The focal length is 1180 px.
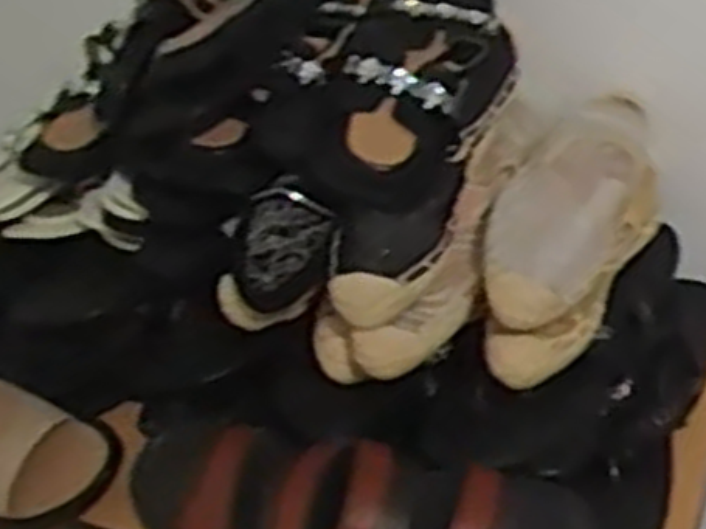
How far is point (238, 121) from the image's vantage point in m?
0.877

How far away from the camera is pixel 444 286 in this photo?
84.7 centimetres

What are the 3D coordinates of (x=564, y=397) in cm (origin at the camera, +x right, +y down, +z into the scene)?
(16.3, 10.3, 90.8)

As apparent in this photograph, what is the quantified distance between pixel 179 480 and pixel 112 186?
25.3cm

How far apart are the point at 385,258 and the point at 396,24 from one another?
0.192m

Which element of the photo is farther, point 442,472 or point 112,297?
point 112,297

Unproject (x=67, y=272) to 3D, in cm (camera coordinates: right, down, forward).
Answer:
(-24.0, 0.6, 102.4)

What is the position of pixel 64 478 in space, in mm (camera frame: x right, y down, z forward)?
(-211, 156, 899)

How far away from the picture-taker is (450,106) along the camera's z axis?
0.878 metres

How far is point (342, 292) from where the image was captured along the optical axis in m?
0.822

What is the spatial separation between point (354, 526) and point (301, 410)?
220 millimetres

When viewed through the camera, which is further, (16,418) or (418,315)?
(16,418)

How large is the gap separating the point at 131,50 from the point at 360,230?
222mm

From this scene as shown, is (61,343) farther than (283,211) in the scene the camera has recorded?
Yes

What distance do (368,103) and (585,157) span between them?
16.2cm

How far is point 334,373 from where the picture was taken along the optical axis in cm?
86.4

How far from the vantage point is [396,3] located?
88.7 centimetres

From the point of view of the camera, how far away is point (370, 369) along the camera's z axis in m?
0.843

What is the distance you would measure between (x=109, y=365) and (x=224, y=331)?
0.098 metres

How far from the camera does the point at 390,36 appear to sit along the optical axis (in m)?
0.891

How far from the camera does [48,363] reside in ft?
3.285
